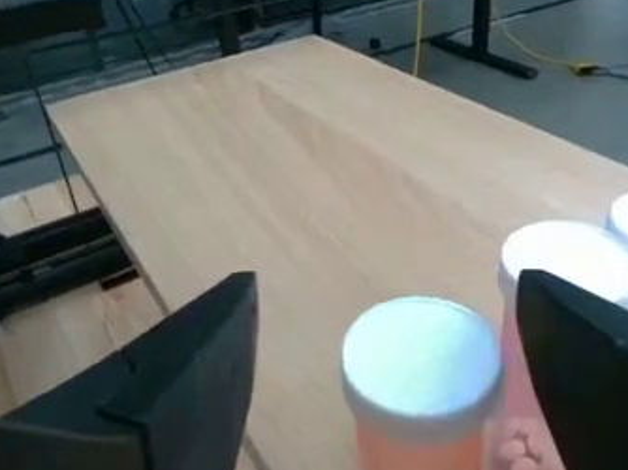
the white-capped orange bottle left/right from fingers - 0.2 centimeters right
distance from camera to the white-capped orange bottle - 9.4 centimeters
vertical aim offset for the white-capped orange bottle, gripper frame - 0.8 centimeters down
